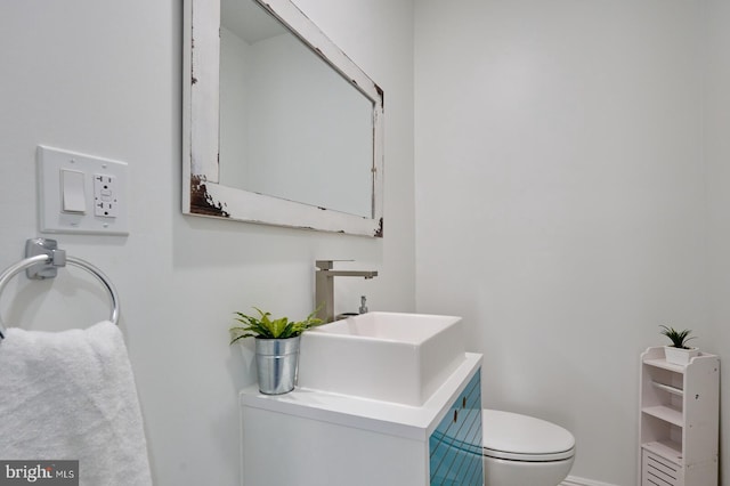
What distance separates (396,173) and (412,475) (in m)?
1.43

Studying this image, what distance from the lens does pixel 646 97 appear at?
176 cm

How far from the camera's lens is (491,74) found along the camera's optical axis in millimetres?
2041

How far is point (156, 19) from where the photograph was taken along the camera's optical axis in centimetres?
77

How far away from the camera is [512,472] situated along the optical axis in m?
1.42

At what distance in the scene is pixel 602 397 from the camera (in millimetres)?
1810

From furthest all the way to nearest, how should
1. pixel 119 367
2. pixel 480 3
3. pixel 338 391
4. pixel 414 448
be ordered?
pixel 480 3
pixel 338 391
pixel 414 448
pixel 119 367

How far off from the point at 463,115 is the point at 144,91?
1.69 m

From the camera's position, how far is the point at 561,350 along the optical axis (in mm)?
1879

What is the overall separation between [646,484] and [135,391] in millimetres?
2011

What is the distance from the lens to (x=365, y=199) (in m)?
1.61

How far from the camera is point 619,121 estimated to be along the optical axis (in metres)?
1.80

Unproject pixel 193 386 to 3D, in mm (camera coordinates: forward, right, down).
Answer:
(827, -357, 297)

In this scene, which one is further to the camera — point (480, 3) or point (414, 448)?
point (480, 3)

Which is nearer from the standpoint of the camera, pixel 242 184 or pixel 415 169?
pixel 242 184

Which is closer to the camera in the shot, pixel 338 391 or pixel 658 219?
pixel 338 391

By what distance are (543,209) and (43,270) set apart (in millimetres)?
1903

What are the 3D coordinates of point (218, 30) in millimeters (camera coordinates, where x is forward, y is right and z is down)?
(891, -328, -476)

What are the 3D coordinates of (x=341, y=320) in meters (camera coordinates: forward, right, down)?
(1.27, -0.07, 0.25)

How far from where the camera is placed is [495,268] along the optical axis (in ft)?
6.62

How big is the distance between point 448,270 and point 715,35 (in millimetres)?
1481

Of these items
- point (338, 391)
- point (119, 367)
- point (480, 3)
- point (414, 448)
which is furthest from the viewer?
point (480, 3)

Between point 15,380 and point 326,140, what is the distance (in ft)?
3.56
